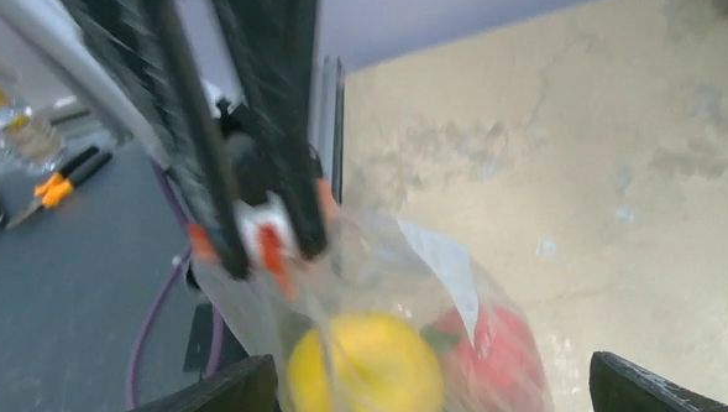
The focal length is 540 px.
- depth at the point at (x=151, y=344): 0.504m
- greater camera distance (the point at (x=612, y=329), the point at (x=627, y=161)): The point at (x=627, y=161)
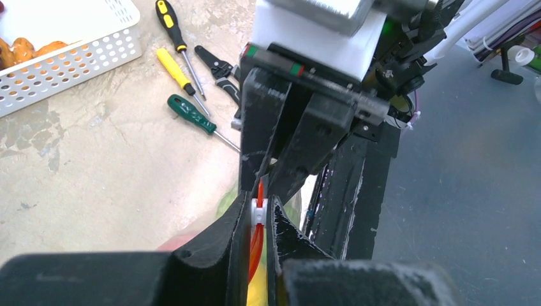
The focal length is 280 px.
- depth at the point at (x=272, y=146): 0.156m
- greater camera distance (the point at (x=345, y=47), the point at (x=362, y=16)): The point at (x=345, y=47)
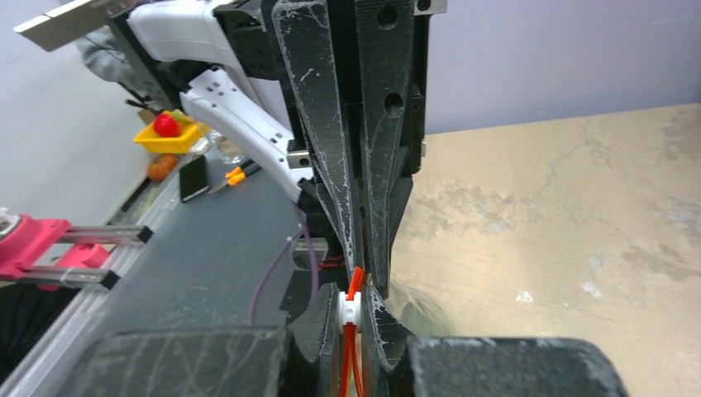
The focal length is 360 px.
- depth at the point at (x=149, y=40): 0.382m
- greater camera distance (the point at (x=55, y=47), the point at (x=600, y=206)): The point at (x=55, y=47)
